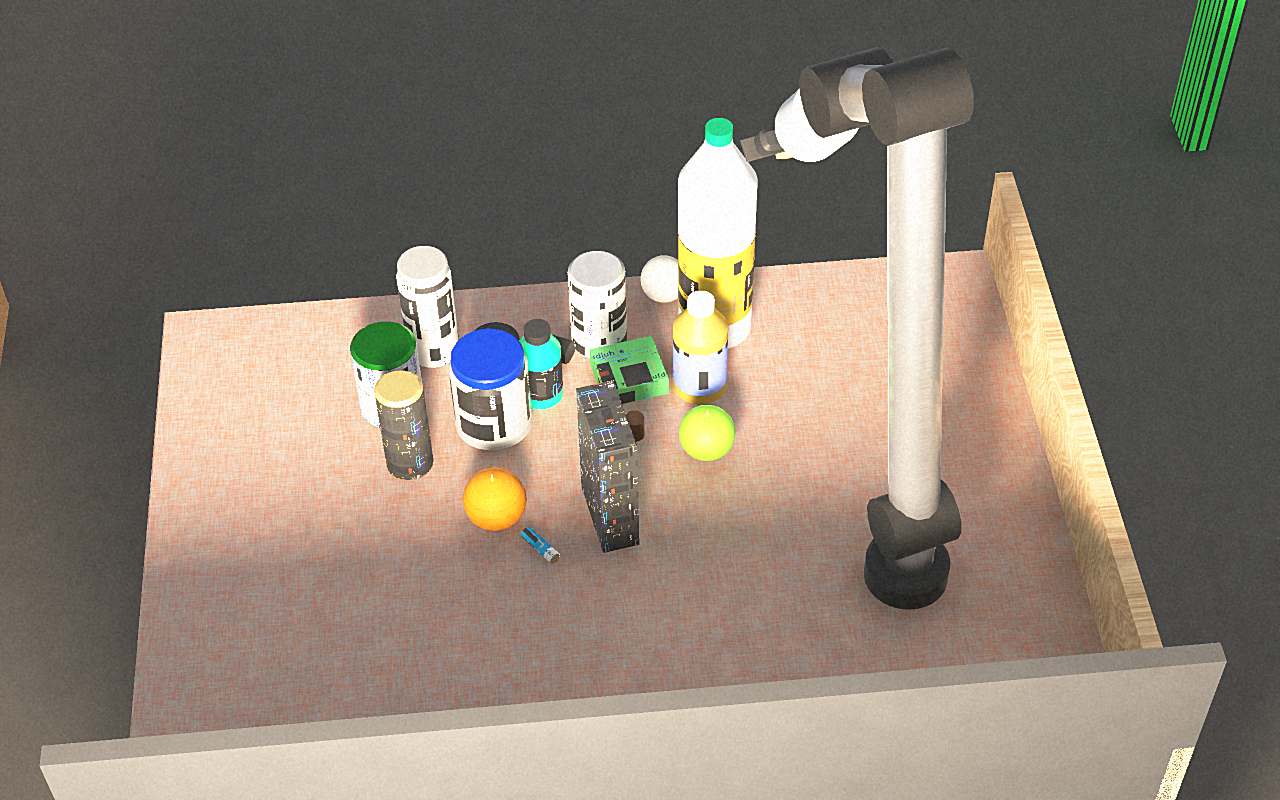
The distance from the camera to the can at x=404, y=424 is 2.19 m.
The image puts the battery at x=540, y=545 at a depth of 2.18 m.
Taking the ball at x=661, y=279 as the reference, the spot at x=467, y=284 is farther away by 1.18 m.
distance from the battery at x=540, y=545 to the bottle at x=543, y=364 is roughly 0.22 m
The spot at x=927, y=164 has a depth from the camera of 1.78 m.
The real-world distance between the spot at x=908, y=478 and the can at x=404, y=424 is approximately 0.55 m.
